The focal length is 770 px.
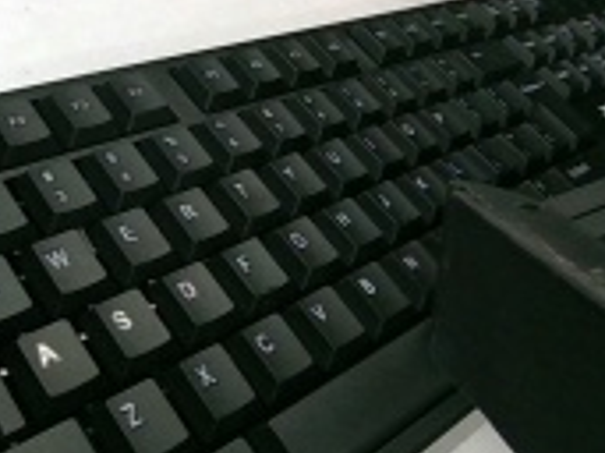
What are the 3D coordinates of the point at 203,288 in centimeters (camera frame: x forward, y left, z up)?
(17.7, 2.3, -1.4)

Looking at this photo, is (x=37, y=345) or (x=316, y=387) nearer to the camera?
(x=37, y=345)

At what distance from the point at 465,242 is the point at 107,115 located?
0.12 metres

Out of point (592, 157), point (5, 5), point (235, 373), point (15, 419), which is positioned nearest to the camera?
point (15, 419)

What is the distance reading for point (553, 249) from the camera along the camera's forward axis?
0.281 feet

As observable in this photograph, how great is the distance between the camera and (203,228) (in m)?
0.19

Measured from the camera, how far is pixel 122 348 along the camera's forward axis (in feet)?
0.52

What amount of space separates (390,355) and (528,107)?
0.476 ft

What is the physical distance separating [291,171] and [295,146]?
1.6 centimetres

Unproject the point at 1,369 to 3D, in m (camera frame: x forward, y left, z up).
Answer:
(0.146, 0.060, -0.029)

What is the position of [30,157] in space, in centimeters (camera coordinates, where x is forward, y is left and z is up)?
(18.0, 6.7, 1.7)

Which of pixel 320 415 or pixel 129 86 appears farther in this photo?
pixel 129 86

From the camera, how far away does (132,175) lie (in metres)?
0.19

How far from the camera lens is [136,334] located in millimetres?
161

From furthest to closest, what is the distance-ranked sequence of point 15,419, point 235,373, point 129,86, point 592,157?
point 592,157
point 129,86
point 235,373
point 15,419

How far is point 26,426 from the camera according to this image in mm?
142

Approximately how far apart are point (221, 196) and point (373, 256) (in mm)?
47

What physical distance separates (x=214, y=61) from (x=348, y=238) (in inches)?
2.71

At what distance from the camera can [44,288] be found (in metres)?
0.16

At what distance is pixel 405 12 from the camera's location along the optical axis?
0.32 metres

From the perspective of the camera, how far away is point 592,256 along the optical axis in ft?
0.28

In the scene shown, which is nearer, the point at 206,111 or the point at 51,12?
the point at 206,111

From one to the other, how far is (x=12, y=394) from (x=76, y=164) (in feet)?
0.21
